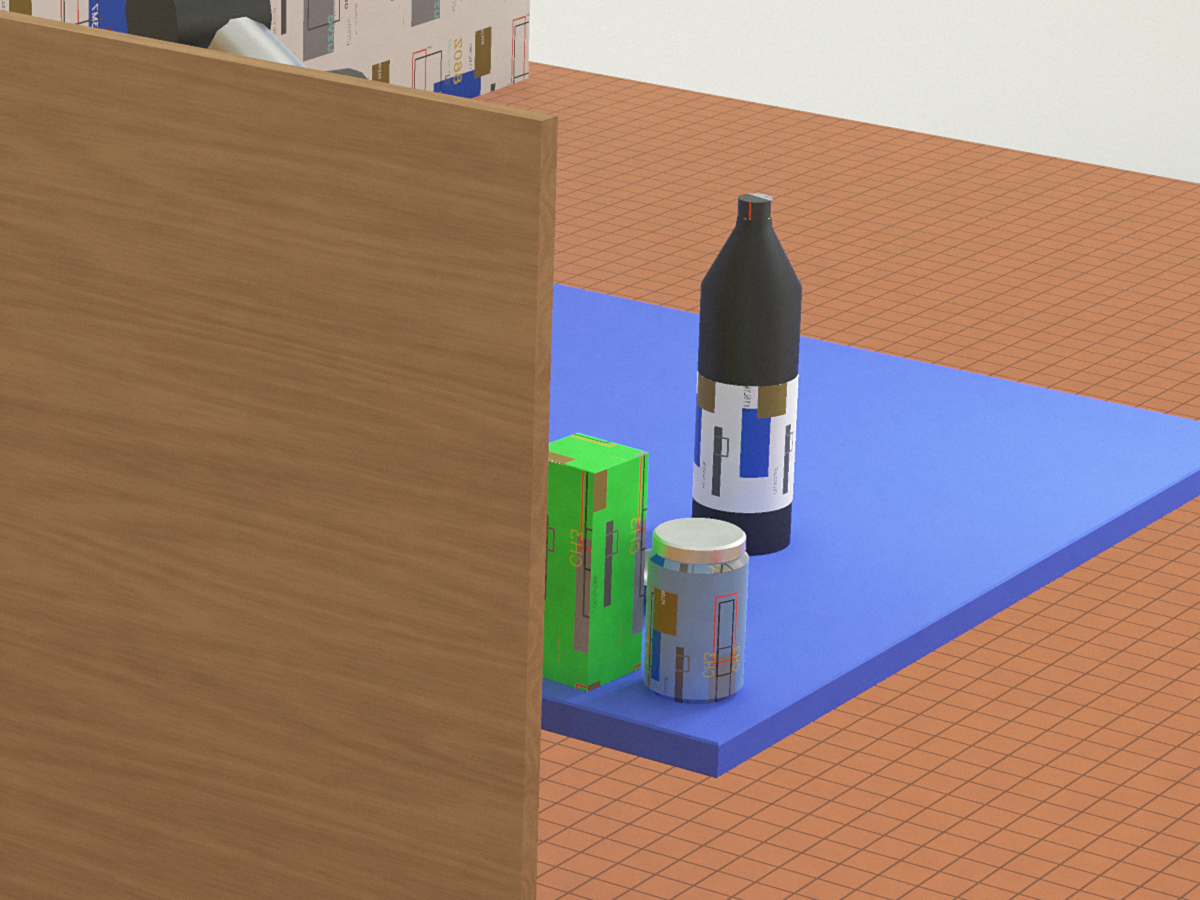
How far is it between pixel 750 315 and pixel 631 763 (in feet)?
6.08

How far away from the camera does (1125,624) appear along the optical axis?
5978 mm

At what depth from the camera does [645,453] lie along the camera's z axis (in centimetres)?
341.2

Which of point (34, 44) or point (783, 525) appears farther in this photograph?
point (783, 525)

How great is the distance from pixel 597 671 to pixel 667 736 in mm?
103

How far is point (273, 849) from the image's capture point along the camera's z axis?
3223mm

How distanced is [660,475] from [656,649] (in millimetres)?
556

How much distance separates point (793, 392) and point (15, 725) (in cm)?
77.3

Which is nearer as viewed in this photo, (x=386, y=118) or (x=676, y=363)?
(x=386, y=118)

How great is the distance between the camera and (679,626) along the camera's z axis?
11.087ft

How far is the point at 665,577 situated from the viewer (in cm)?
337.4

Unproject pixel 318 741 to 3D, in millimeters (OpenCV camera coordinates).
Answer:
(-208, 216, 3171)

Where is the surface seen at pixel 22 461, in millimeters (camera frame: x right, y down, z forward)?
(-440, 9, 3266)

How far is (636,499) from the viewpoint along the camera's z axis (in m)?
3.42

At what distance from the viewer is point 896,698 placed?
5.69 m

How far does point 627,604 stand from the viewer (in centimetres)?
343.7

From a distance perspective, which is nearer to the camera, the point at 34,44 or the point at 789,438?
the point at 34,44

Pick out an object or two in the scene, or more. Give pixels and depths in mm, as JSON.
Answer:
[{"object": "jar", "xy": [696, 611], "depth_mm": 3373}, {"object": "box", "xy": [594, 561], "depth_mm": 3388}]
